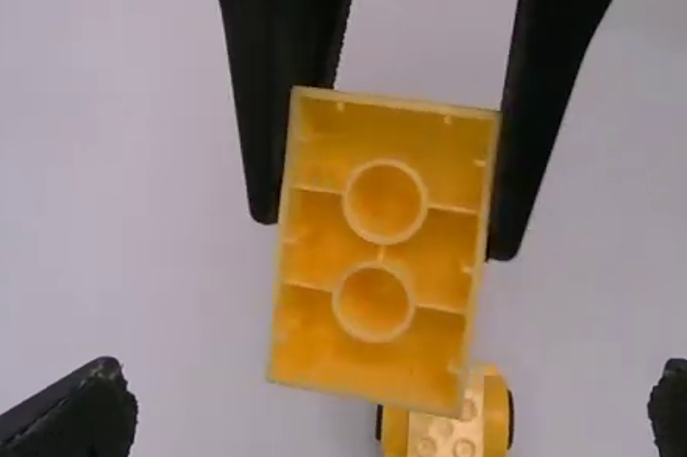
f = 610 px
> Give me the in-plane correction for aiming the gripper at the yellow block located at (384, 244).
left 0 millimeters, up 22 millimeters
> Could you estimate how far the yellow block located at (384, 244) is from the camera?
93 millimeters
